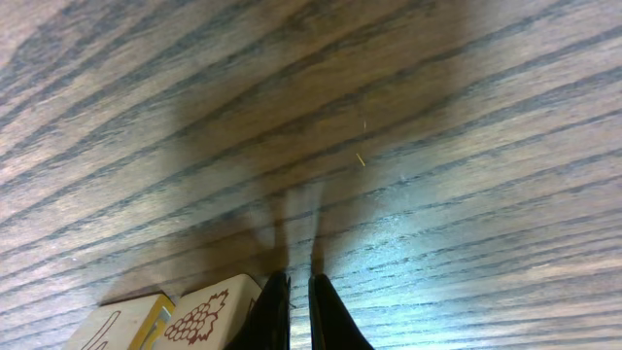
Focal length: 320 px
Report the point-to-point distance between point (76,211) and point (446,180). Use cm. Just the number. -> 10.7
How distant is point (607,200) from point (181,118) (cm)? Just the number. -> 10.8
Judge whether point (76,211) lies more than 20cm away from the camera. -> no
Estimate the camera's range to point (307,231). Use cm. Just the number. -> 9.1
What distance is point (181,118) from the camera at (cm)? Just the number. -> 7.7
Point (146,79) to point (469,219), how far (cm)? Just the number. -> 8.9
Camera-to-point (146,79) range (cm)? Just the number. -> 7.3
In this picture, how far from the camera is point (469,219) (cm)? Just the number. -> 8.4
